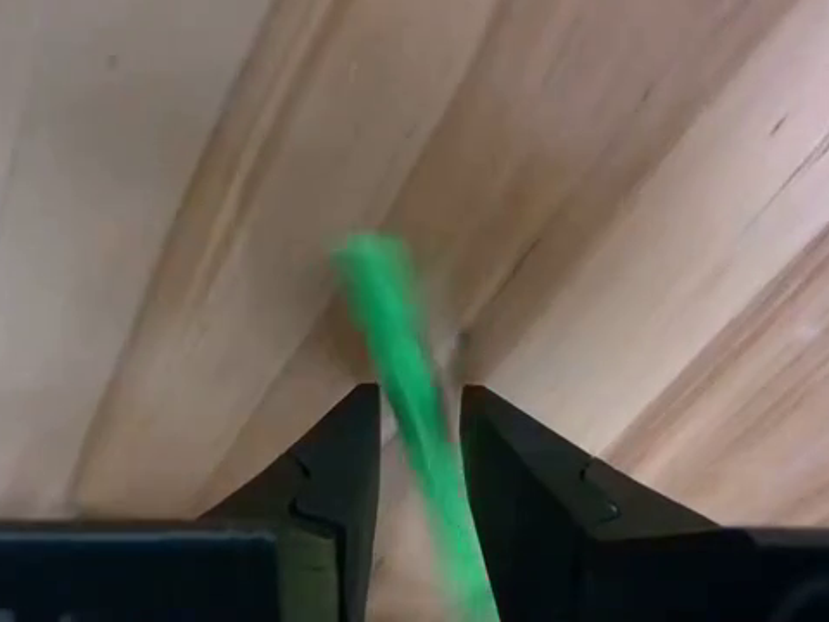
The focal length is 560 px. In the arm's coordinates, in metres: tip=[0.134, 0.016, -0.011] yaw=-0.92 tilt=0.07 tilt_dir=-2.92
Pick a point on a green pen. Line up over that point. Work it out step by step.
Green pen: at (398, 337)
Spot straight below the gripper: (429, 401)
Offset right in the image ≈ -0.007 m
Offset up in the image ≈ 0.014 m
Image right, in the arm's axes = (cos(yaw), sin(yaw)) = (cos(-0.92), sin(-0.92)) = (0.606, -0.796)
Image up, in the arm's axes = (-sin(yaw), cos(yaw)) = (0.796, 0.606)
Move = offset right × image right + offset up × image up = -0.007 × (0.606, -0.796) + 0.014 × (0.796, 0.606) = (0.007, 0.014) m
Goal = tip + move = (0.134, 0.016) + (0.007, 0.014) = (0.141, 0.030) m
Length of the move = √(0.007² + 0.014²) = 0.016 m
Lined up before the move (within 0.02 m)? 0.016 < 0.02, so yes
